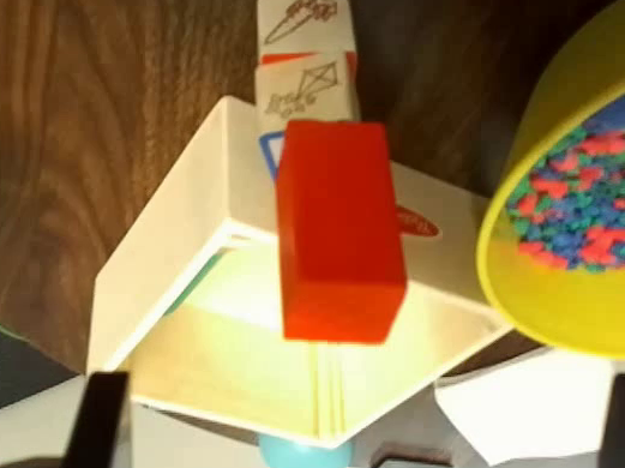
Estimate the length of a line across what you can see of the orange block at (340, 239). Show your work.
Real size ≈ 6.3 cm
Edge pixels: (333, 123), (347, 342)
Apparent size = √((347 - 333)² + (342 - 123)²) = 219 px
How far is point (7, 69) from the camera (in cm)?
31.8
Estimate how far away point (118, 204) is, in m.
0.379
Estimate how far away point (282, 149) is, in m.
0.257
